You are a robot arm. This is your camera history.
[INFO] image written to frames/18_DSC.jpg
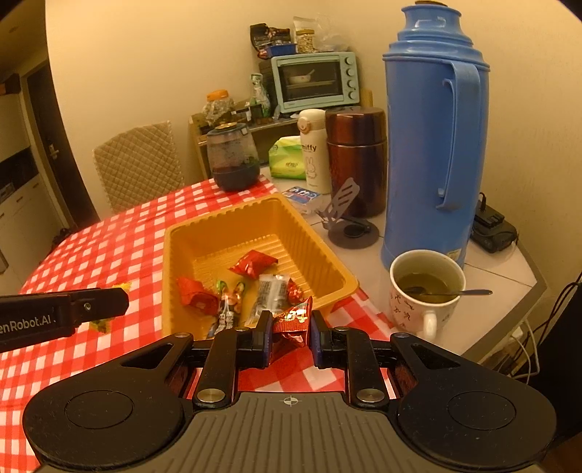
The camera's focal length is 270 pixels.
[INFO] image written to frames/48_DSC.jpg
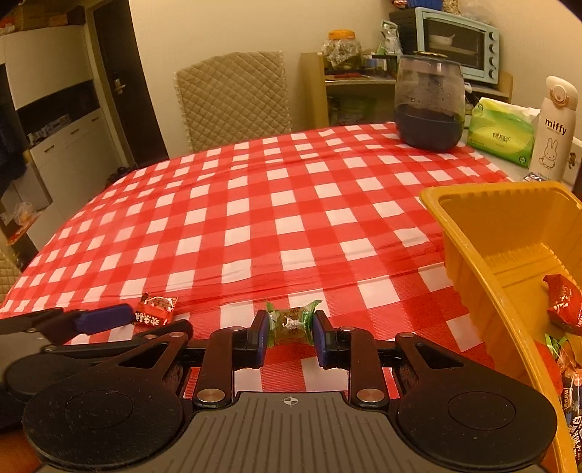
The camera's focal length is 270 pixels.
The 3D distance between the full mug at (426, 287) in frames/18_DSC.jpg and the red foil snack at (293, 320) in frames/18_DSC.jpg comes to 232 mm.
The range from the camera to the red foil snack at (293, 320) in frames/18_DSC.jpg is 133 mm.
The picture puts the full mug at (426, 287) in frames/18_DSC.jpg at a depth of 299 mm.
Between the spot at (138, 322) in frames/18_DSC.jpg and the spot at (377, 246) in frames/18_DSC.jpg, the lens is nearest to the spot at (138, 322) in frames/18_DSC.jpg.
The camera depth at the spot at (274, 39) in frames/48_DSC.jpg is 936 mm.
